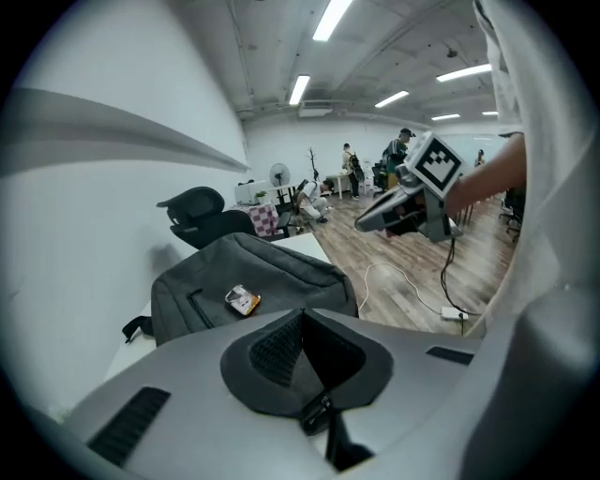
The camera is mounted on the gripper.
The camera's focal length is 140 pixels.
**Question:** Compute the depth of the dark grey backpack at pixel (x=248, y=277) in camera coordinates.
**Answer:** ~0.29 metres

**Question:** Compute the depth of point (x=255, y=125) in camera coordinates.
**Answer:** ~3.62 metres

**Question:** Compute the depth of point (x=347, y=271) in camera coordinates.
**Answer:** ~1.41 metres

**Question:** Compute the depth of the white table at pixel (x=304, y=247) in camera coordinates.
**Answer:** ~0.48 metres

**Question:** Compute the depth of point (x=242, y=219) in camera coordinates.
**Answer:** ~0.59 metres

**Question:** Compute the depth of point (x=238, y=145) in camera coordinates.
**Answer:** ~2.61 metres

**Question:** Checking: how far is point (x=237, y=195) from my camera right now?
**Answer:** ~1.83 metres

